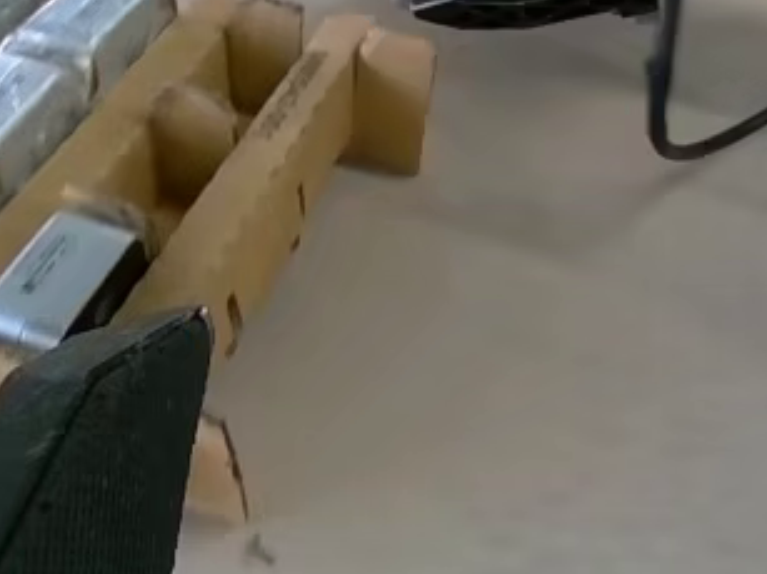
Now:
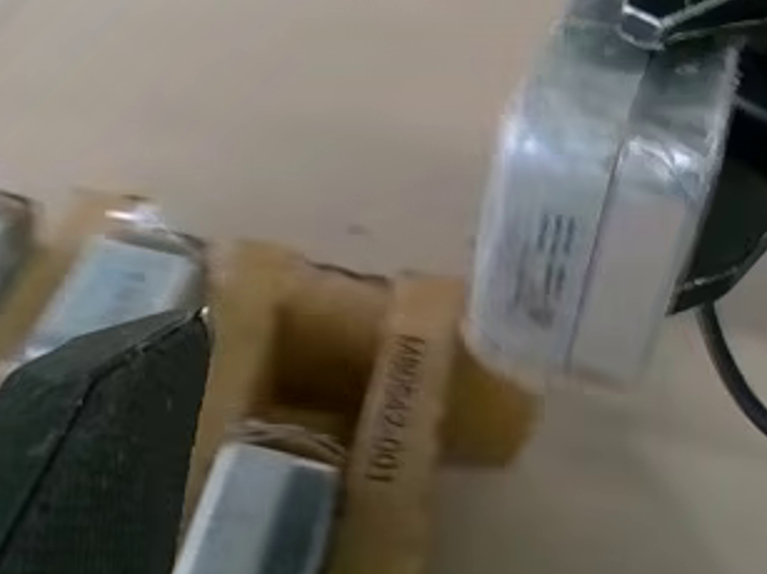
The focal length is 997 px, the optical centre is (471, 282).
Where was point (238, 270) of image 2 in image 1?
[198, 5]
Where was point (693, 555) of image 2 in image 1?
[542, 251]
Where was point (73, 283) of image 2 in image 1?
out of view
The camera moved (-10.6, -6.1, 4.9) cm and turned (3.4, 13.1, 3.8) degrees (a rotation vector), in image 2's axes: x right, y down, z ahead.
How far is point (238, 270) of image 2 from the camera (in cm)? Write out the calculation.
Same point in image 1: (198, 5)
Lens distortion: small
Corrected for the turn = (198, 5) rotated by (-3.4, -13.1, -3.8) degrees = (-80, 72)
Disparity in x = -80 - 238 = -318 px
Pixels from centre = -80 - 471 = -551 px
Depth = (focal length · move right - pixels from centre · move ahead) / disparity = (997 · (-10.6) - (-551) · 4.9) / (-318) = (-10568.2 - (-2699.9)) / (-318) = -7868.3 / (-318) = 24.7 cm
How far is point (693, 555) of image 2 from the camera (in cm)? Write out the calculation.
Same point in image 1: (542, 251)
Lens distortion: small
Corrected for the turn = (542, 251) rotated by (-3.4, -13.1, -3.8) degrees = (312, 313)
Disparity in x = 312 - 693 = -381 px
Pixels from centre = 312 - 471 = -159 px
Depth = (focal length · move right - pixels from centre · move ahead) / disparity = (997 · (-10.6) - (-159) · 4.9) / (-381) = (-10568.2 - (-779.1)) / (-381) = -9789.1 / (-381) = 25.7 cm
